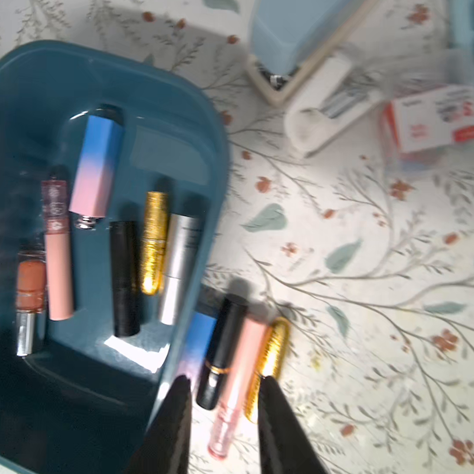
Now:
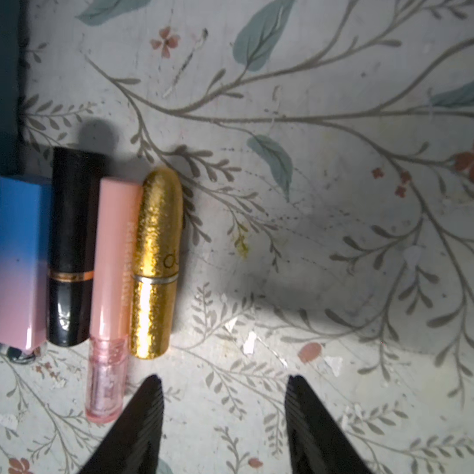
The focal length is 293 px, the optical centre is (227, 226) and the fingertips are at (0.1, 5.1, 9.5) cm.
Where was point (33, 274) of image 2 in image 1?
[199, 365]
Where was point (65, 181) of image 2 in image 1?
[227, 317]
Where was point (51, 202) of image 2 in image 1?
[215, 326]
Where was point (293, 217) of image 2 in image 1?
[346, 352]
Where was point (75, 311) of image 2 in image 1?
[216, 389]
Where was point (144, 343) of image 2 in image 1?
[254, 412]
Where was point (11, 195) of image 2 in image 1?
[199, 321]
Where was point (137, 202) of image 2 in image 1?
[264, 335]
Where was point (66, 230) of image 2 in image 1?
[222, 343]
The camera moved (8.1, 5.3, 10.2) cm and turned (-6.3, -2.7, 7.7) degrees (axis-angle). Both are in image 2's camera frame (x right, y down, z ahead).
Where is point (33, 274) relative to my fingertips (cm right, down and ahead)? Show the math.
Same point in image 1: (199, 365)
Lens distortion: small
Without the rotation = (199, 365) rotated by (6.3, 2.7, -7.7) degrees = (230, 329)
Parallax in x = 230 − 33 = 197 px
Pixels from centre = 230 − 227 = 3 px
Depth = (focal length × move right − pixels from centre × move ahead) ÷ parallax = (293 × 8.1 − 3 × 10.2) ÷ 197 = (2373.3 − 30.6) ÷ 197 = 2342.7 ÷ 197 = 11.9 cm
Right of the camera ≈ -7.9 cm
Down from the camera ≈ 1.8 cm
From the fingertips = (right, down, depth) − fingertips = (-7.9, 1.8, 11.9) − (0.1, 5.1, 9.5) = (-8.0, -3.3, 2.4) cm
Would the fingertips close on that exact spot? no
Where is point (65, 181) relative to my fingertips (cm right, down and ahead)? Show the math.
Same point in image 1: (227, 317)
Lens distortion: small
Without the rotation = (227, 317) rotated by (6.3, 2.7, -7.7) degrees = (250, 281)
Parallax in x = 250 − 65 = 185 px
Pixels from centre = 250 − 227 = 23 px
Depth = (focal length × move right − pixels from centre × move ahead) ÷ parallax = (293 × 8.1 − 23 × 10.2) ÷ 185 = (2373.3 − 234.6) ÷ 185 = 2138.7 ÷ 185 = 11.6 cm
Right of the camera = (x − centre x) × depth ÷ focal length = (65 − 227) × 11.6 ÷ 293 = -6.4 cm
Down from the camera = (y − centre y) × depth ÷ focal length = (181 − 226) × 11.6 ÷ 293 = -1.8 cm
From the fingertips = (right, down, depth) − fingertips = (-6.4, -1.8, 11.6) − (0.1, 5.1, 9.5) = (-6.5, -6.9, 2.1) cm
Would the fingertips close on that exact spot? no
